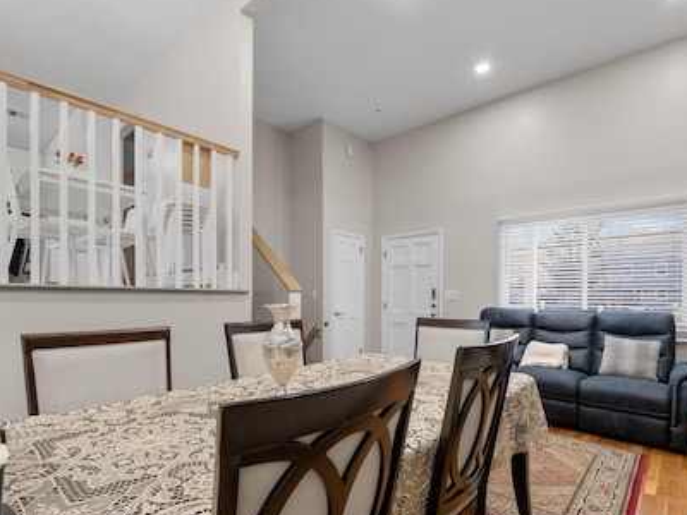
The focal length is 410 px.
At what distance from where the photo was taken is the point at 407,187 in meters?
5.70

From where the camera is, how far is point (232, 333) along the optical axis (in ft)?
6.63

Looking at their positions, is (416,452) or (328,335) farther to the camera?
(328,335)

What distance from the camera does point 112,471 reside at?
82 cm

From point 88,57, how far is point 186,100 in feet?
4.88

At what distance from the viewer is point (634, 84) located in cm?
400

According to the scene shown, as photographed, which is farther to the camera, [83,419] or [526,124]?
[526,124]

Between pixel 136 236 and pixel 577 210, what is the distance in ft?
13.2

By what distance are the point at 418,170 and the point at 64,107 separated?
4.17 meters

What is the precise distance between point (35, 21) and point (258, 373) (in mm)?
3977

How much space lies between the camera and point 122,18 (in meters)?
3.91

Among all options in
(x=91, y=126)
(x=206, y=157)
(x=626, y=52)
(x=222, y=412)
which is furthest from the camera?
(x=626, y=52)

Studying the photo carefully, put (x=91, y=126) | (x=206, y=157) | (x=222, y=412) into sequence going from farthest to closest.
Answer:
1. (x=206, y=157)
2. (x=91, y=126)
3. (x=222, y=412)

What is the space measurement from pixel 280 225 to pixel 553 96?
359 cm

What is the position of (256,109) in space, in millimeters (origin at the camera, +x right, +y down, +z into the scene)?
(-1061, -1789, 5262)

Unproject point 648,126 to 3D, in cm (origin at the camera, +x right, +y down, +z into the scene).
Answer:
(287, -121, 389)

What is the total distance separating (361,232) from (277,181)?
53.7 inches

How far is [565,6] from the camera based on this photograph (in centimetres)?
346

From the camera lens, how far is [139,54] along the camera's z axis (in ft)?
14.5

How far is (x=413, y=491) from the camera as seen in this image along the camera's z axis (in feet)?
3.37

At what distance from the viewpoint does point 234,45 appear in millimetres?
3357

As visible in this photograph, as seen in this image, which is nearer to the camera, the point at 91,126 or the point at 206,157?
the point at 91,126

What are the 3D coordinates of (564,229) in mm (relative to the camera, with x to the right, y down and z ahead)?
(2352, -275, 4304)
